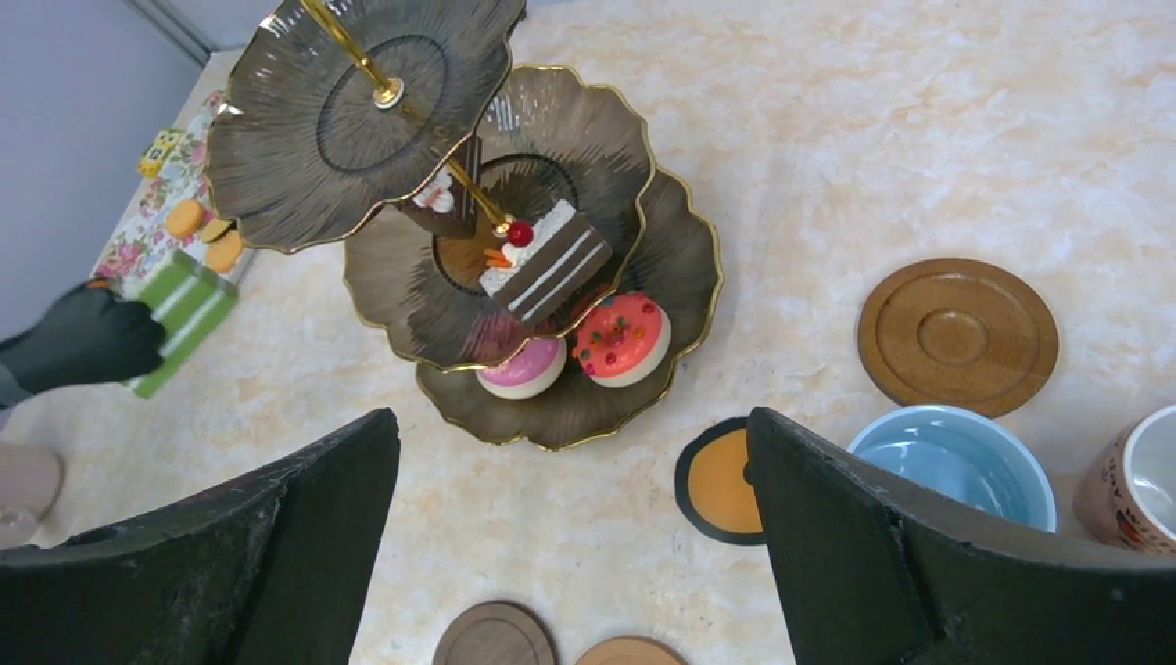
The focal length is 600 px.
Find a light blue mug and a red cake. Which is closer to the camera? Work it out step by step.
Light blue mug: at (950, 464), depth ~ 33.8 cm
Red cake: at (623, 337), depth ~ 40.2 cm
Comparison: 33.8 < 40.2
Closer to the camera: light blue mug
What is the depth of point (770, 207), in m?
0.462
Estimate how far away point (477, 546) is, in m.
0.425
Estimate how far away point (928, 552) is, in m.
0.073
